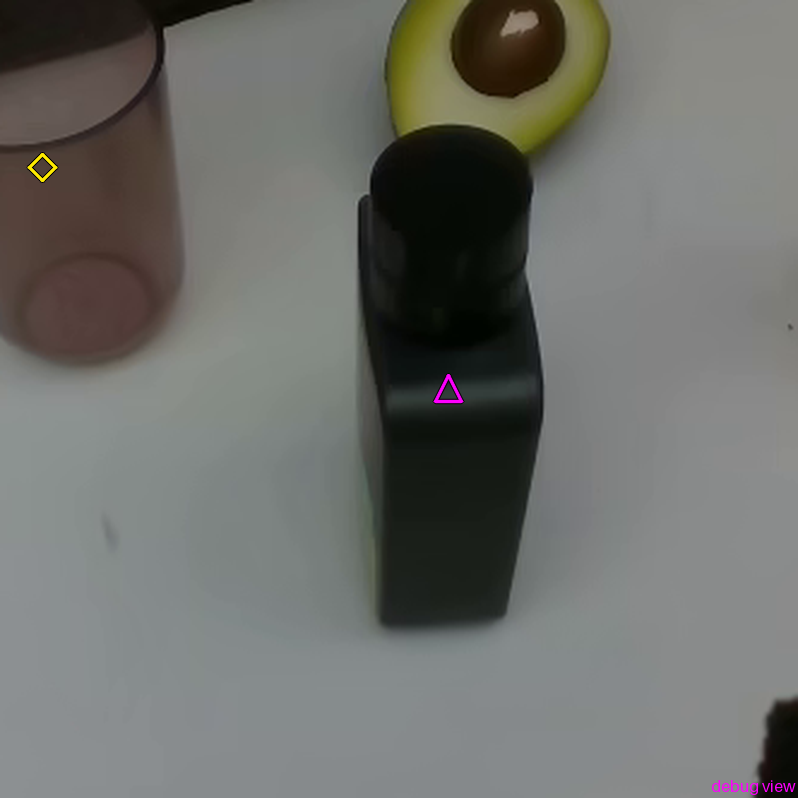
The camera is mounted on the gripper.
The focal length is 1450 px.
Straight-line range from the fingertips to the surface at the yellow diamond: 9.6 in.
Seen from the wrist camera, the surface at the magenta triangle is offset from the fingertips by 1.5 in to the right.
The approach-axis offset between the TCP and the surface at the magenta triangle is 6.6 in.
